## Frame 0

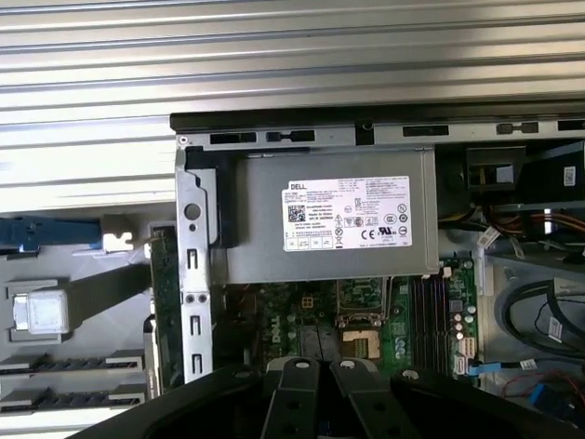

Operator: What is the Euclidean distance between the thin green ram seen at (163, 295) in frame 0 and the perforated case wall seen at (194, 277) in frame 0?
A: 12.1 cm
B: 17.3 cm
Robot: A
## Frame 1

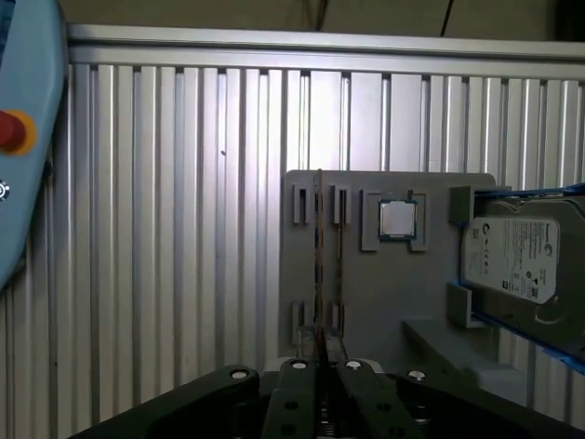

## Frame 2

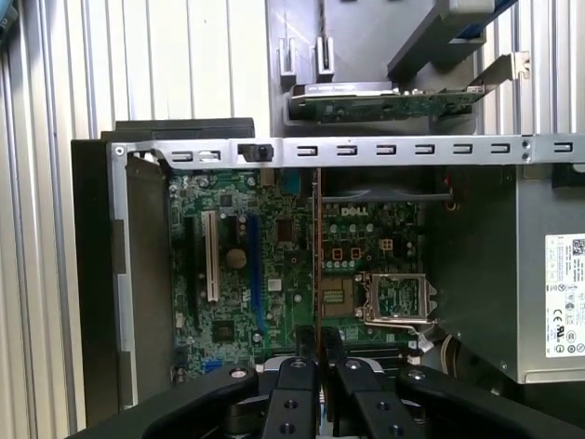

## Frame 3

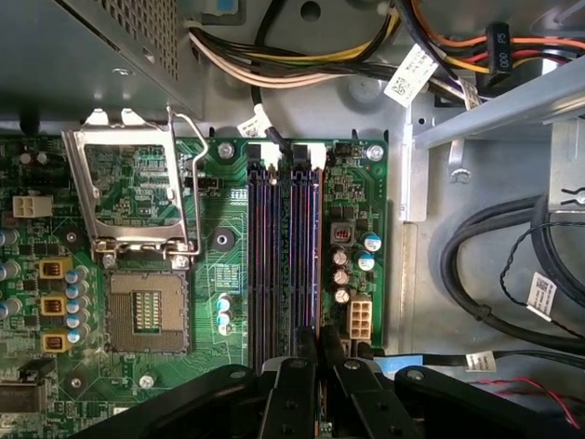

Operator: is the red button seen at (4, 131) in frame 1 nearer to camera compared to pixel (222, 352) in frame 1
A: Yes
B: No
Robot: A
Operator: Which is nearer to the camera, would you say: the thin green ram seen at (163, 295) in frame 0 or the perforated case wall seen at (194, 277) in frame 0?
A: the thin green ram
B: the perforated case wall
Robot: B
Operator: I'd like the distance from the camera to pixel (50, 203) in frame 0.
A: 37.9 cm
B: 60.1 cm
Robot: A
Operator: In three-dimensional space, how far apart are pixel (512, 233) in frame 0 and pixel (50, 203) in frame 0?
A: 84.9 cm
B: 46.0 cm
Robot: B
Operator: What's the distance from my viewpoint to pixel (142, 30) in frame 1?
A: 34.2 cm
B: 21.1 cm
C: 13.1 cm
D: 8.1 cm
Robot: A
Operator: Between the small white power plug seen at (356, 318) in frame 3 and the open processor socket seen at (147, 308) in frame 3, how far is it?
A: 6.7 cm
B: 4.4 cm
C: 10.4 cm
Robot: C
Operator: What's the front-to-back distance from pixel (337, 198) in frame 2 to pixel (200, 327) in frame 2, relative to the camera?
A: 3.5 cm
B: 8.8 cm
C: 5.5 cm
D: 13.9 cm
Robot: D
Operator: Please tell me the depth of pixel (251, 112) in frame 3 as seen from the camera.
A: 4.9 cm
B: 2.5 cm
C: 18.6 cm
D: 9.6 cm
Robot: C
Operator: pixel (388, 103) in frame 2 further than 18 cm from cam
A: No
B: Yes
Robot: B
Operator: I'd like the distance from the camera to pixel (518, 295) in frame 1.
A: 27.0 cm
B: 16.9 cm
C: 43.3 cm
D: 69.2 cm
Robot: A
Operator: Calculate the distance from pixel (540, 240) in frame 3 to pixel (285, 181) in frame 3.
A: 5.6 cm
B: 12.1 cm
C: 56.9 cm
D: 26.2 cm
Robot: B
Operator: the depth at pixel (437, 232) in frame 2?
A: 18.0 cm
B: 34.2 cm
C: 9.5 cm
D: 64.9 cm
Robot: B
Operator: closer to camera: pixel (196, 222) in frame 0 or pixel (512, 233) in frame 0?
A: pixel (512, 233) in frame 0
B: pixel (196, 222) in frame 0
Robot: B
